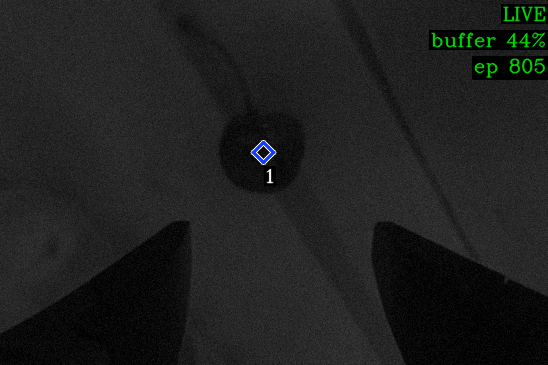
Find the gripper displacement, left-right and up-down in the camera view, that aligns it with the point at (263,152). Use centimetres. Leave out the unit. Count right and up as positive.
[-0.8, 1.6]
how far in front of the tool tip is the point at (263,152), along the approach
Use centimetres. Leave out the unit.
2.1
